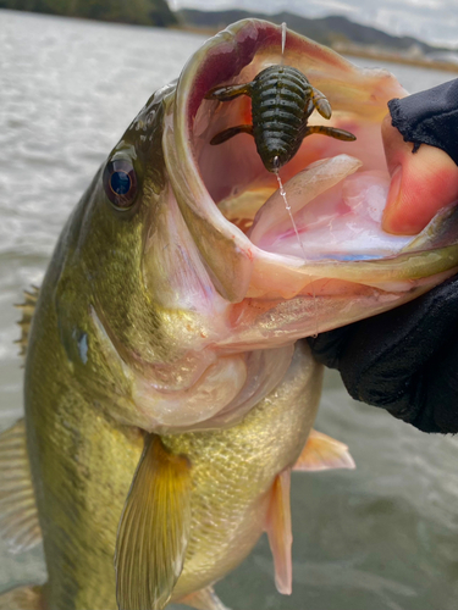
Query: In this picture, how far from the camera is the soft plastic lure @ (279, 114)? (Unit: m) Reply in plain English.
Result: The estimated depth of the soft plastic lure @ (279, 114) from the camera is 0.251 metres.
